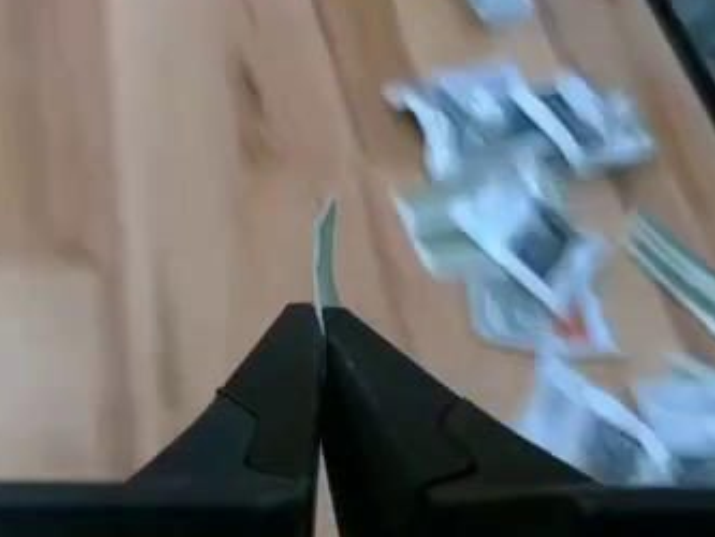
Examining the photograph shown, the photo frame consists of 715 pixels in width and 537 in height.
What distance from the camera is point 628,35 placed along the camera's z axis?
1.282ft

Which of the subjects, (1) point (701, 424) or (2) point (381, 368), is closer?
(2) point (381, 368)

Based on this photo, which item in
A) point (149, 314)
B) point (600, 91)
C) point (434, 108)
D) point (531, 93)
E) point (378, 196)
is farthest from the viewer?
point (600, 91)

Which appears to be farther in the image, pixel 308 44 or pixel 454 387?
pixel 308 44

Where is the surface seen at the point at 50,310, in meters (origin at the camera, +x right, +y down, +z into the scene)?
(-0.086, 0.012, 0.187)

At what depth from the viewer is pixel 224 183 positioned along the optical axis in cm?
23.2

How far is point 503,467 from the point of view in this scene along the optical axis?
0.07 m

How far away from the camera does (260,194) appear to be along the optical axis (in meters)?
0.24

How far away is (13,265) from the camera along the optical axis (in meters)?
0.19

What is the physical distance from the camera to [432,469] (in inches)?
2.51

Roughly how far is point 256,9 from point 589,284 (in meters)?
0.17

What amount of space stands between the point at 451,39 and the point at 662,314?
5.83 inches

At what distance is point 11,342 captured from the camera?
0.18 meters

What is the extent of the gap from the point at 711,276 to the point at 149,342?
24.8cm

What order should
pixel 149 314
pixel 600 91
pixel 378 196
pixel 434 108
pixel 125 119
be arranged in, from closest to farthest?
pixel 149 314 → pixel 125 119 → pixel 378 196 → pixel 434 108 → pixel 600 91

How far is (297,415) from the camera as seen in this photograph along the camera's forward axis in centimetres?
7.2

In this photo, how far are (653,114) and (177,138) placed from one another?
24.9cm

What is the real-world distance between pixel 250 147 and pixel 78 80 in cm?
6.3

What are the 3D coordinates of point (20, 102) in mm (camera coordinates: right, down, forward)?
(-109, -54, 210)

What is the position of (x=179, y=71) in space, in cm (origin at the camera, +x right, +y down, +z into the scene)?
(-6.5, -7.1, 24.4)

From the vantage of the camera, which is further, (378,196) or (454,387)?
(378,196)

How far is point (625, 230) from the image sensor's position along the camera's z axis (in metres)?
0.31

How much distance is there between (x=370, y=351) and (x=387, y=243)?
0.16 metres
